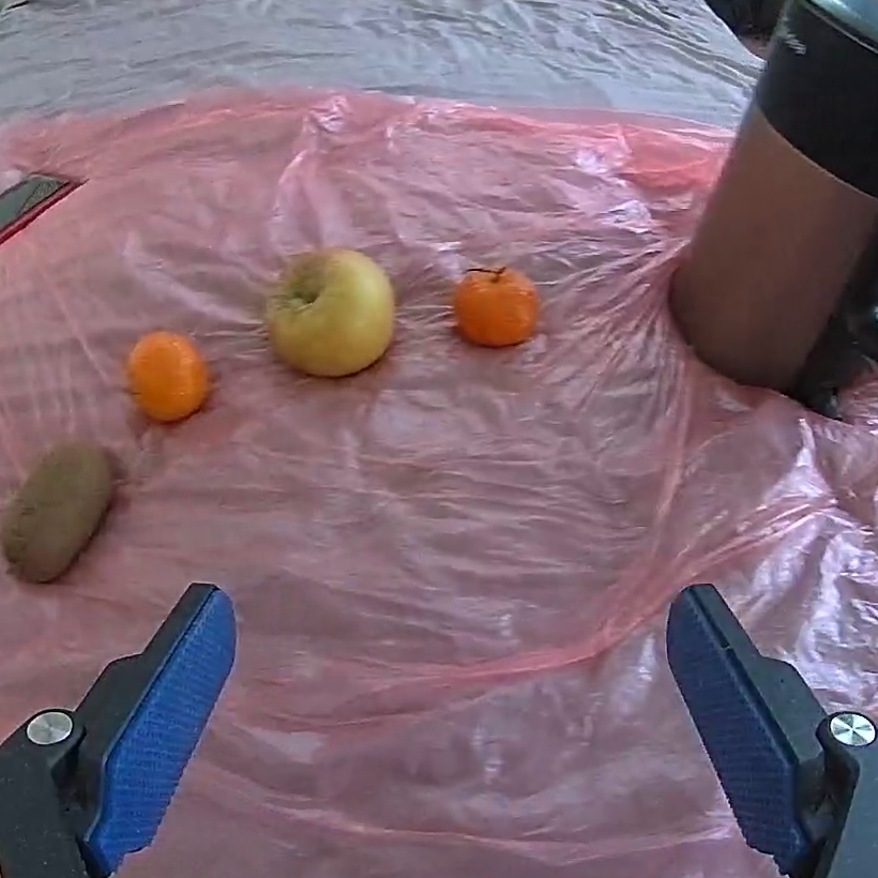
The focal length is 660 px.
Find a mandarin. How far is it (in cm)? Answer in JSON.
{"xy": [496, 306], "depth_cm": 35.2}
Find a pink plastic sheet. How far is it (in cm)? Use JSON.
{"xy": [442, 510], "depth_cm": 28.4}
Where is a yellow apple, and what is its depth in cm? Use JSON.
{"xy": [332, 312], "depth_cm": 31.9}
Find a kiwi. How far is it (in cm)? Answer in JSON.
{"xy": [57, 515], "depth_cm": 25.3}
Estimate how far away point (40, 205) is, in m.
0.449
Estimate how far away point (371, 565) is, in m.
0.262
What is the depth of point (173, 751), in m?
0.084
